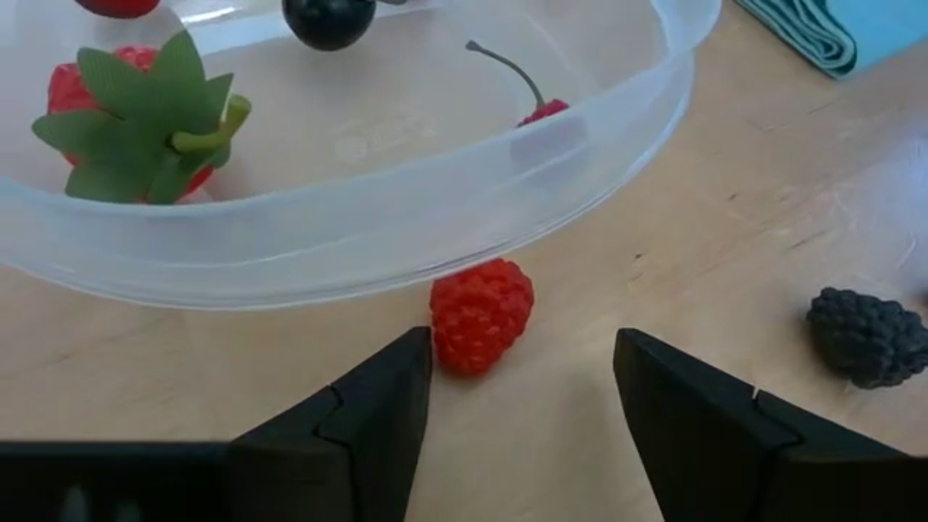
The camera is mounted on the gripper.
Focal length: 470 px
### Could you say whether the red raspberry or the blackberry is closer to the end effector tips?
red raspberry

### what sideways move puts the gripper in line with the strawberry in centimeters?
7.5 to the left

